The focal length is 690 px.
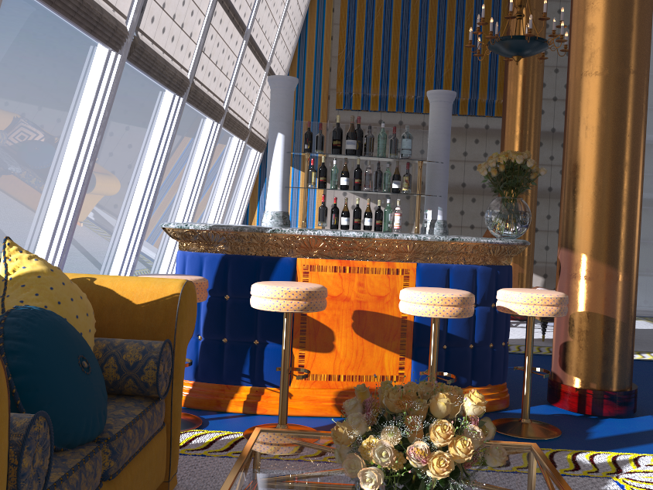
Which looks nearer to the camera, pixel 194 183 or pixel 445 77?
pixel 194 183

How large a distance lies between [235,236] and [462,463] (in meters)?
2.42

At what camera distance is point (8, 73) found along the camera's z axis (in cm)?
2256

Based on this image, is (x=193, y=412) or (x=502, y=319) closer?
(x=193, y=412)

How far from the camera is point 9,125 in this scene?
74.0ft

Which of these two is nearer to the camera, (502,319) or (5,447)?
(5,447)

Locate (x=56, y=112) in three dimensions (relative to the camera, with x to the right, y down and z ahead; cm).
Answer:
(-918, -450, 2365)

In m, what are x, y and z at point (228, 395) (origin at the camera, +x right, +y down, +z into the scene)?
(-0.56, 0.85, 3.95)

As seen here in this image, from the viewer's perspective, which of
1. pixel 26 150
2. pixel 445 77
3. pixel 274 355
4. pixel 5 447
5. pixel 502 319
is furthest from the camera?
pixel 26 150

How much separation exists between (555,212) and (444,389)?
916cm

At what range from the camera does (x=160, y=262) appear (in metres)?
27.8

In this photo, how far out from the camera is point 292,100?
5189 millimetres

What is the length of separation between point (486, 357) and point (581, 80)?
1820mm

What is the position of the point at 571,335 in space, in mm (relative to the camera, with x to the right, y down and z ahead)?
(1531, 566, 4240)

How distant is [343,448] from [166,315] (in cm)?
110

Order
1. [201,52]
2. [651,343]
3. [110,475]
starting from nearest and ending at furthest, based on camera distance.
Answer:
[110,475] → [201,52] → [651,343]

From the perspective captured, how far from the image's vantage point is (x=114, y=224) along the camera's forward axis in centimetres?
2580

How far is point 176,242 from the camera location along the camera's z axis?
7.62m

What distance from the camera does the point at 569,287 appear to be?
14.0 feet

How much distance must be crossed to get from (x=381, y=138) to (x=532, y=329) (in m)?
1.98

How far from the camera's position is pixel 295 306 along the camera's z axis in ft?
10.9

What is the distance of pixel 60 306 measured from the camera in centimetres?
228

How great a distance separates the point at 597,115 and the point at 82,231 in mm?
23107
